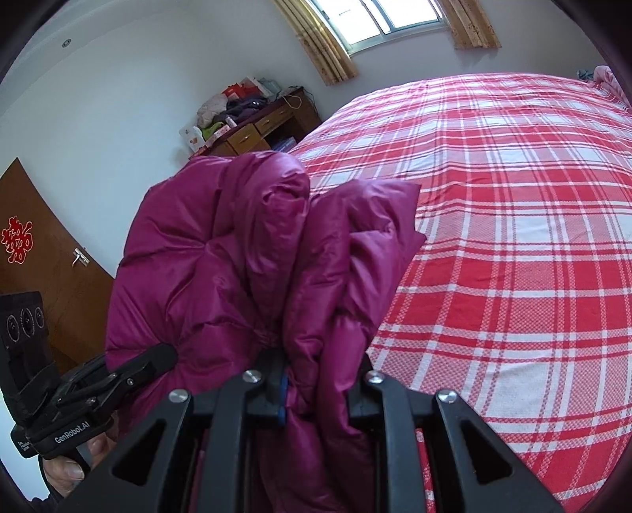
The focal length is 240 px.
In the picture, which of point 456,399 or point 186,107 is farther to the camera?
point 186,107

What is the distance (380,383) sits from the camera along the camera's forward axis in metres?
0.071

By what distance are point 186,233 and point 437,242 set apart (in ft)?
0.763

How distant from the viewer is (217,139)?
1.482m

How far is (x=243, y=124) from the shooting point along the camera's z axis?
1.574m

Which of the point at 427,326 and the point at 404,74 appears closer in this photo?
the point at 427,326

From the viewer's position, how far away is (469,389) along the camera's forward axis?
0.128 meters

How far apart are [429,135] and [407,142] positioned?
0.163ft

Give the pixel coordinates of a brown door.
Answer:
(44,253)

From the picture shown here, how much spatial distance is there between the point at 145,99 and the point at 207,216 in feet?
7.761

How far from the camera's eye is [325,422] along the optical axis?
0.226 feet

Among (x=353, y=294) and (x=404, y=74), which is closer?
(x=353, y=294)

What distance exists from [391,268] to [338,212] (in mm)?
32

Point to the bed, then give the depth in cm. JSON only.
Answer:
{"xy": [514, 237], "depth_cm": 17.8}

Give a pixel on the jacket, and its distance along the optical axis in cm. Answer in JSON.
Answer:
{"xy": [221, 253], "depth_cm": 12.1}

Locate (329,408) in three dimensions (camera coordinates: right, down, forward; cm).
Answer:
(0.7, 4.5, 6.9)

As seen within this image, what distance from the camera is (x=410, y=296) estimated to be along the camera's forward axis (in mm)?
208

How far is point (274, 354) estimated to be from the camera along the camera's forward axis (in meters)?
0.090

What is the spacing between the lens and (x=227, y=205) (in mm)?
126

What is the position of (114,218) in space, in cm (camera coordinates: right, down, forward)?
(-153.3, -40.7, 143.1)
